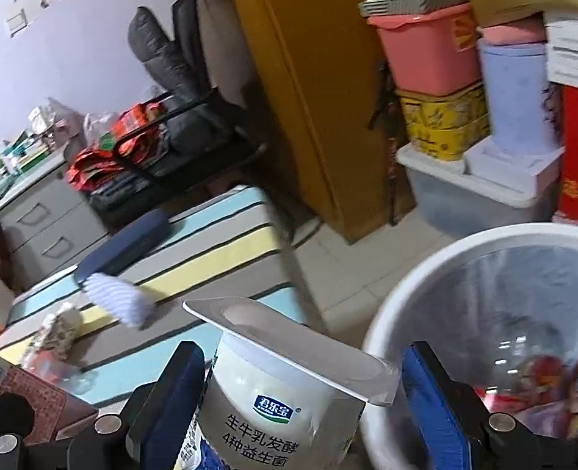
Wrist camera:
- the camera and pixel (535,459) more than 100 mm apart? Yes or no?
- No.
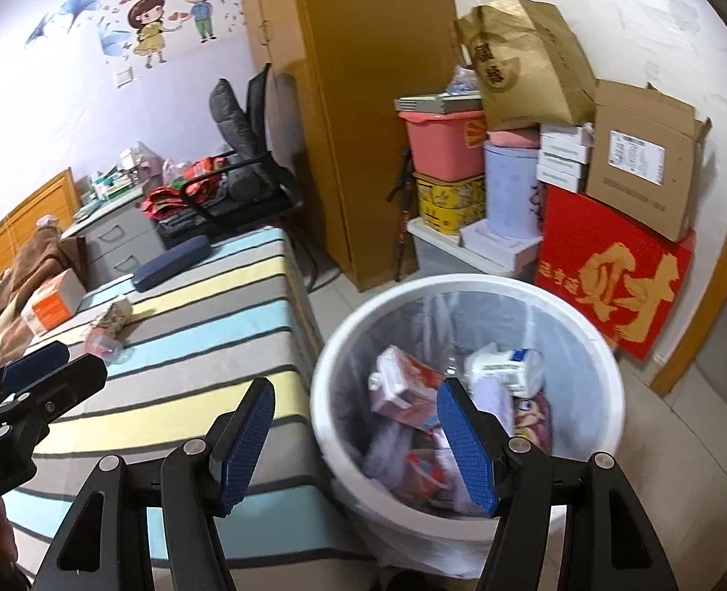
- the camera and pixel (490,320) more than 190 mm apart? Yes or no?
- Yes.
